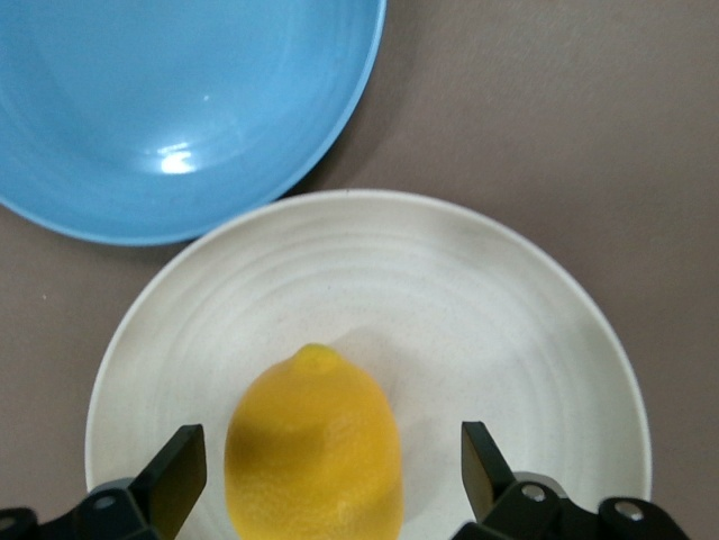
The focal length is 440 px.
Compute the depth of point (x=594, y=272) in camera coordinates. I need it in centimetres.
Approx. 18.7 cm.

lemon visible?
Yep.

